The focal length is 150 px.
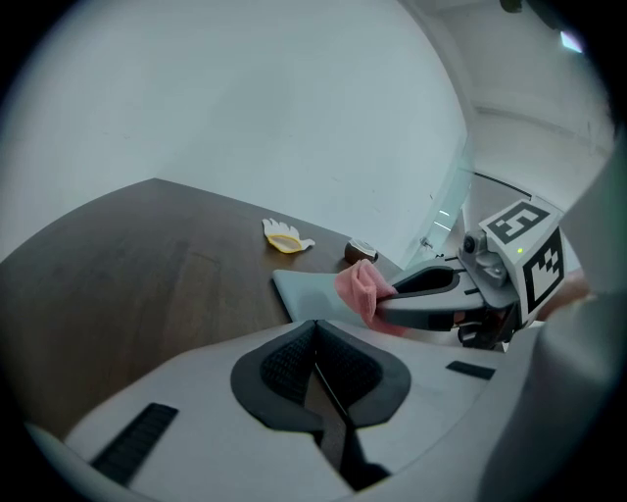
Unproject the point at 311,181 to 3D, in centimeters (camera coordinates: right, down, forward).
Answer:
(-2.3, -31.9, 65.2)

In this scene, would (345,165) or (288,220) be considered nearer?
(288,220)

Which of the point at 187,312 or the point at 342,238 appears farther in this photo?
the point at 342,238

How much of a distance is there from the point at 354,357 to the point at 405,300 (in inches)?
3.69

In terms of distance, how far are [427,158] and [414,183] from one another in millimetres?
271

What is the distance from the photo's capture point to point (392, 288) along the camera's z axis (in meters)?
0.148

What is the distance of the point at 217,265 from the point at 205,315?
0.297 ft

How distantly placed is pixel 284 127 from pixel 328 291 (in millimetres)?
629

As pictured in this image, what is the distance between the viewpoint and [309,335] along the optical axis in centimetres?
9.7

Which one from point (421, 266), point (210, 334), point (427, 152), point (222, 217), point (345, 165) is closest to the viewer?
point (210, 334)

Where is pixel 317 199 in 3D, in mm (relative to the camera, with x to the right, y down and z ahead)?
(9, -253, 712)

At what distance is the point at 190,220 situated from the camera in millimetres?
262

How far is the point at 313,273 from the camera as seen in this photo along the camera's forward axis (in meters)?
0.310

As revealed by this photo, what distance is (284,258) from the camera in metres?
0.310

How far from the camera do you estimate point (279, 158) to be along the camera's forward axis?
0.544m

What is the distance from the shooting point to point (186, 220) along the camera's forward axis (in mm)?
253

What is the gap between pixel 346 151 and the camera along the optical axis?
0.648 m
